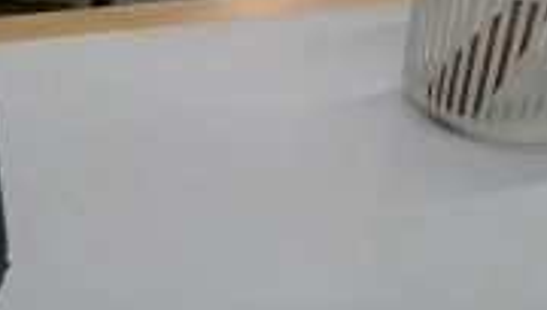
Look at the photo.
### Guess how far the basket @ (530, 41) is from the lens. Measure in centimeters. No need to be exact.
Roughly 31 cm

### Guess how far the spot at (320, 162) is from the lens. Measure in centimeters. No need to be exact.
Roughly 32 cm

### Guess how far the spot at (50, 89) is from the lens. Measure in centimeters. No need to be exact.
Roughly 36 cm

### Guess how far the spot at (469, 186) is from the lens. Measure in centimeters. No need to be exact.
Roughly 31 cm

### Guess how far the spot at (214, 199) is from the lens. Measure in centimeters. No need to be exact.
Roughly 29 cm

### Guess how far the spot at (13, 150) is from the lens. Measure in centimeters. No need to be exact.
Roughly 31 cm

